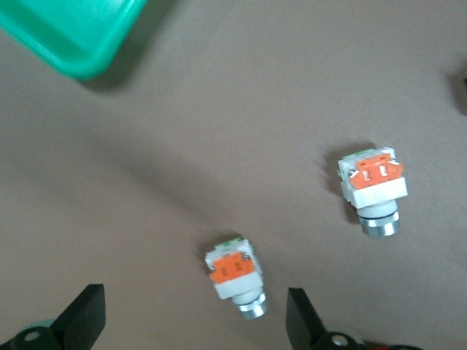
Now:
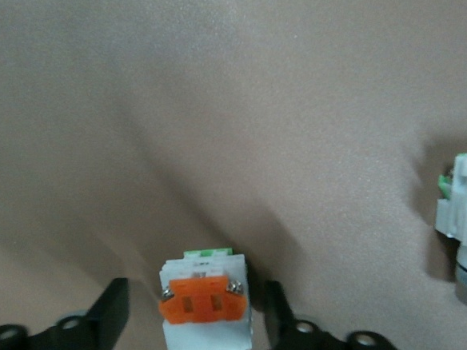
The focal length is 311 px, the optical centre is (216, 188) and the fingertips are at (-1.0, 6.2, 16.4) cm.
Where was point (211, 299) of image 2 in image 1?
[235, 266]
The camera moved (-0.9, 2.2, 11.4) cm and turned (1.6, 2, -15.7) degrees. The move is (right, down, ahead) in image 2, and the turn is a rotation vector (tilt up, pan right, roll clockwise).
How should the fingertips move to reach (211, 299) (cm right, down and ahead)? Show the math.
In image 1: (235, 266)
Lens distortion: small, but the parallax is too slight for a reliable depth
Depth ≈ 12.4 cm
Right of the camera = (x - centre x) × depth / focal length = (211 - 216) × 12.4 / 311 = -0.2 cm
Down from the camera = (y - centre y) × depth / focal length = (299 - 188) × 12.4 / 311 = 4.4 cm
Offset = (right, down, depth) - fingertips = (-0.2, 4.4, 12.4) - (-1.0, 6.2, 16.4) = (0.8, -1.8, -4.0) cm
Would the fingertips close on that exact spot? no
